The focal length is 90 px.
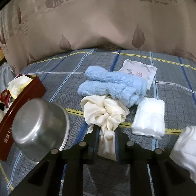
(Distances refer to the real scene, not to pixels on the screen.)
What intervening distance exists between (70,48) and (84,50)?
0.08m

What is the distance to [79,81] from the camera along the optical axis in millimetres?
212

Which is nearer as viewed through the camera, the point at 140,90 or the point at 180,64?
the point at 140,90

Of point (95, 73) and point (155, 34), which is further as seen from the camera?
point (155, 34)

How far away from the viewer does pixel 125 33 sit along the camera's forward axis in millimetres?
235

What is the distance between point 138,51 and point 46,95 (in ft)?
0.97

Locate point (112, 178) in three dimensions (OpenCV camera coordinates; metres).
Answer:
(0.014, 0.093, 0.078)

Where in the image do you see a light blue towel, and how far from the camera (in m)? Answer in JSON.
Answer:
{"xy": [113, 85], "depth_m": 0.121}

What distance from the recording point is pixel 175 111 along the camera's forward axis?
11.6cm

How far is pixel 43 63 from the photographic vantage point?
1.239 ft

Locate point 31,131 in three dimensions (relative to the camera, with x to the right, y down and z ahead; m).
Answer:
(-0.088, 0.042, 0.094)

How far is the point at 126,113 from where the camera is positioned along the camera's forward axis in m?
0.12

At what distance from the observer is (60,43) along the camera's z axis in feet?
1.09

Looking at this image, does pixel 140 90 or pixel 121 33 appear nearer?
pixel 140 90

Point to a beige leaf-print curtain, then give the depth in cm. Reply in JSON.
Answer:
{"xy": [107, 26], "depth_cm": 23.9}

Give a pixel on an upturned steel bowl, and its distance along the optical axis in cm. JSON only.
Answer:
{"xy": [37, 128], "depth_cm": 9.9}

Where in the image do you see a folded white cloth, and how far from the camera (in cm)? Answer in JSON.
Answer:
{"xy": [149, 117], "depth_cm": 10.7}

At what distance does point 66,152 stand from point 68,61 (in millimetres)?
296

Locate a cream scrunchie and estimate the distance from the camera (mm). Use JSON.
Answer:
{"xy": [105, 111], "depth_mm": 113}

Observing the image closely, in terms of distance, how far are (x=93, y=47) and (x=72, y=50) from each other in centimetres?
10.1

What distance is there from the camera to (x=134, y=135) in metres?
0.11

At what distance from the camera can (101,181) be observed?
0.251 feet

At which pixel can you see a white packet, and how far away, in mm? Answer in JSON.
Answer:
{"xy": [139, 72], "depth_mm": 179}
